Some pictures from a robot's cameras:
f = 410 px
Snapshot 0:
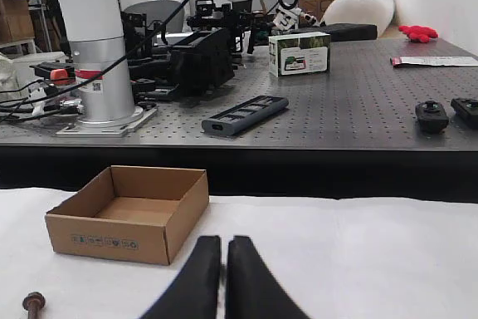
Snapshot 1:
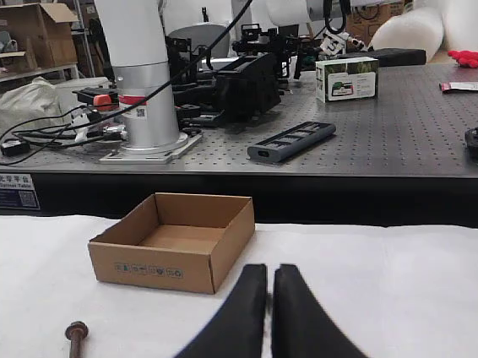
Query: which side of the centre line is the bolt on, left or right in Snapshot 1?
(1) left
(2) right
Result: 1
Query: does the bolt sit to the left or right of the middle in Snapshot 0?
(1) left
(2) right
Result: 1
